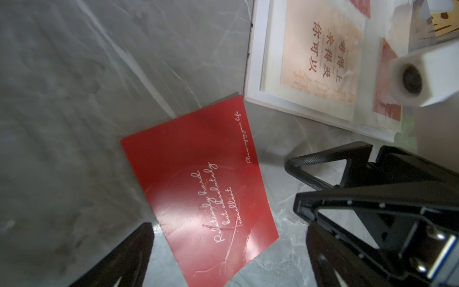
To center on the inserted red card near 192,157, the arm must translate left.
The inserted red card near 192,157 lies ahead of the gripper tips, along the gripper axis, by 4 centimetres.
